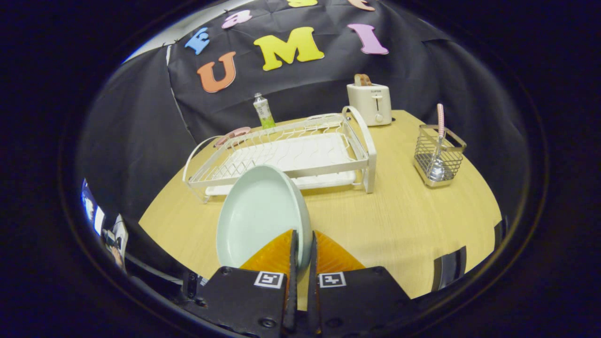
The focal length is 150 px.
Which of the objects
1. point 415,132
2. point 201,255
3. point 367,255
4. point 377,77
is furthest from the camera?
point 377,77

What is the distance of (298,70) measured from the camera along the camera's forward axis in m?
0.622

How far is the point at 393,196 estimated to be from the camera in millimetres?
257

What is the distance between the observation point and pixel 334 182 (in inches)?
11.32

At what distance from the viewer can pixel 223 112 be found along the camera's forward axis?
0.815 meters

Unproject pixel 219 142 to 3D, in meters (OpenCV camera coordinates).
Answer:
(-0.467, -0.187, 0.714)

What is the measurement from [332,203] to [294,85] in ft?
2.433

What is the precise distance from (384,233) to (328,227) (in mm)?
92

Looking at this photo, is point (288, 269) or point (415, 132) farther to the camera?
point (415, 132)

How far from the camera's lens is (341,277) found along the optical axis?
0.203 feet

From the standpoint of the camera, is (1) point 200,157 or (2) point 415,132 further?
(1) point 200,157

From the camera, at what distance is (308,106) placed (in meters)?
0.764

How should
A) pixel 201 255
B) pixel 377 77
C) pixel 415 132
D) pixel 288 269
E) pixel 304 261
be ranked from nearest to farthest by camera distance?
pixel 288 269, pixel 304 261, pixel 201 255, pixel 415 132, pixel 377 77

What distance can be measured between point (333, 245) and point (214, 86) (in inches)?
43.05

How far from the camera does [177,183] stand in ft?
1.612

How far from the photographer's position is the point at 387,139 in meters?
0.436

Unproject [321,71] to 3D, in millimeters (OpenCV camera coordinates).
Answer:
(89, -612, 612)

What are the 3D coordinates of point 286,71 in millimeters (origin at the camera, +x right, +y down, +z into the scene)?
(-101, -627, 632)

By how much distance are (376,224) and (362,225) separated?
0.024 meters

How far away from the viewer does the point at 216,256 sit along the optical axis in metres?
0.207

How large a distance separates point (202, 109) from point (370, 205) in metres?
1.160

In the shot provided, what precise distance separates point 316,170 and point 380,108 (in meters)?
0.389
